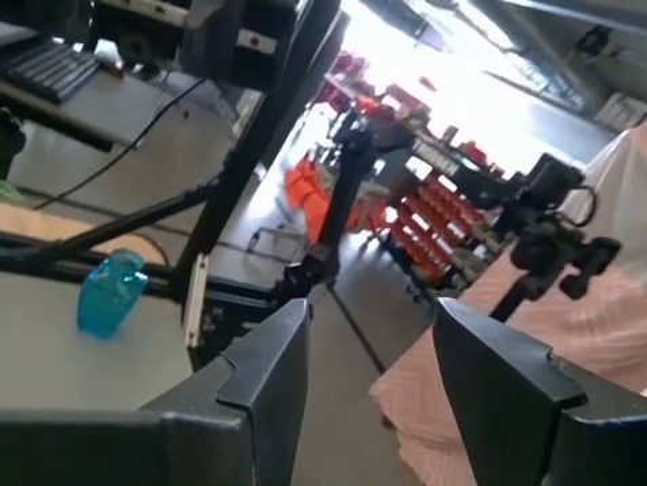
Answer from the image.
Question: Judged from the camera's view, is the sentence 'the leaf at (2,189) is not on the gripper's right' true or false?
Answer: True

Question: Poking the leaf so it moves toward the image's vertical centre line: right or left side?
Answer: Left

